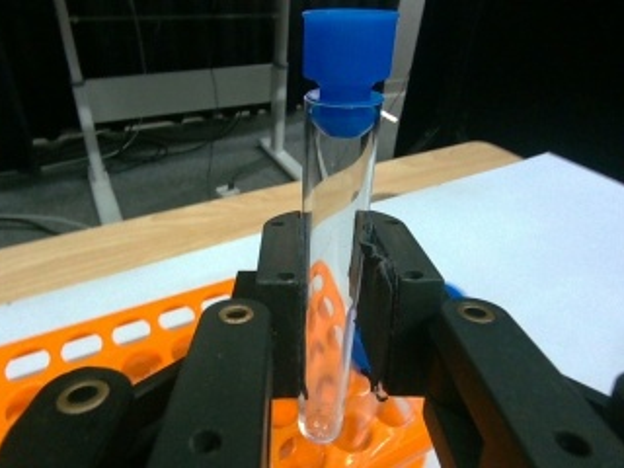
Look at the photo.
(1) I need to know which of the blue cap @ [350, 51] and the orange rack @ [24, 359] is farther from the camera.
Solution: orange rack
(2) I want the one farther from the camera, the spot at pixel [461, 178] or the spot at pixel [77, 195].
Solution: spot at pixel [77, 195]
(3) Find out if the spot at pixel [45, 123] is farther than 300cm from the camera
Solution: nope
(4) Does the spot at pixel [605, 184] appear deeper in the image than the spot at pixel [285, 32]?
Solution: nope
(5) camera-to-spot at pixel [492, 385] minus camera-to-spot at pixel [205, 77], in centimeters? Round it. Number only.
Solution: -152
